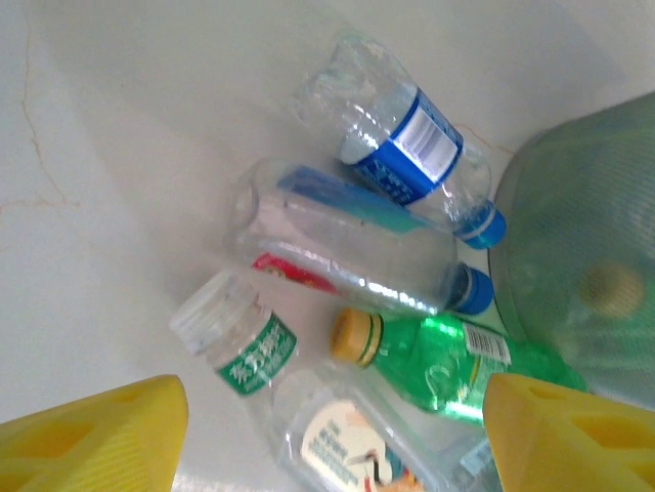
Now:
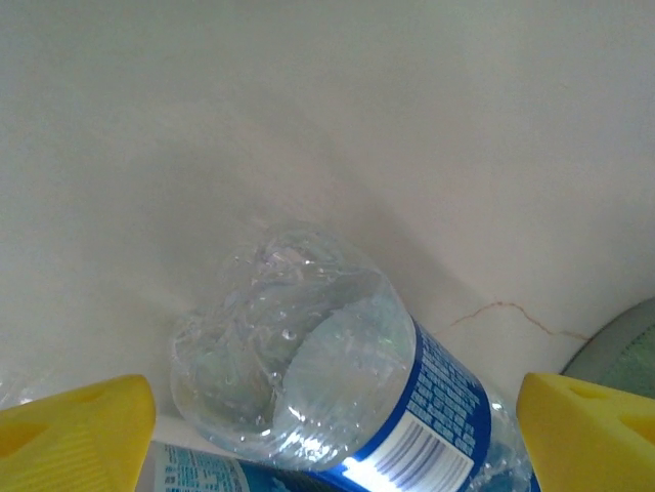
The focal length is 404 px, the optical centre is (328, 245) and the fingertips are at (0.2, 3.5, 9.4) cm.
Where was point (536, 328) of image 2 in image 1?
[481, 142]
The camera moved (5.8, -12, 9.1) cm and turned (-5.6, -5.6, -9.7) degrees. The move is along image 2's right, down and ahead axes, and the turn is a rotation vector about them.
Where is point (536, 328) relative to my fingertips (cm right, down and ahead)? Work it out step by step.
In image 1: (481, 142)
Lens distortion: small
Corrected for the turn = (481, 142) rotated by (5.6, 5.6, 9.7) degrees = (553, 126)
Parallax in y = 126 - 328 = -202 px
Pixels from centre = 126 - 245 = -119 px
Depth = (focal length * move down - pixels from centre * move ahead) / parallax = (404 * (-12) - (-119) * 9.1) / (-202) = (-4848 - (-1082.9)) / (-202) = -3765.1 / (-202) = 18.6 cm
Right of the camera ~ 9.7 cm
Down from the camera ~ 3.9 cm
From the fingertips = (right, down, depth) - fingertips = (9.7, 3.9, 18.6) - (0.2, 3.5, 9.4) = (9.5, 0.4, 9.2) cm
If I closed now, would that point be between the fingertips? no
